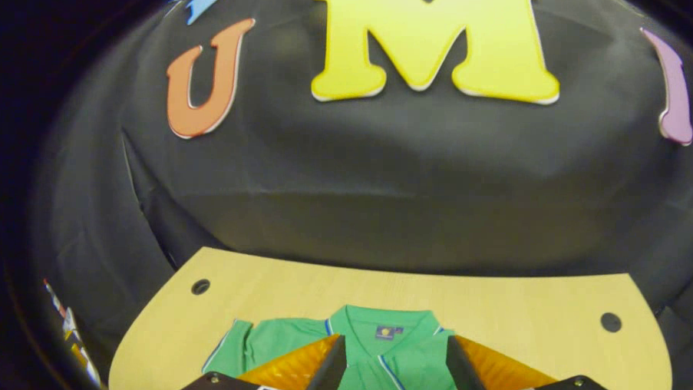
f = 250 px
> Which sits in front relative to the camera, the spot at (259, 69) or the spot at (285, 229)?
The spot at (259, 69)
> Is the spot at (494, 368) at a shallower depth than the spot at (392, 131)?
Yes
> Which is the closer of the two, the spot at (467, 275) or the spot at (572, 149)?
The spot at (572, 149)
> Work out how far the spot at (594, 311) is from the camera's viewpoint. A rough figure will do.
8 in
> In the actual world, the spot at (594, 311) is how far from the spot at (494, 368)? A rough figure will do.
16 in
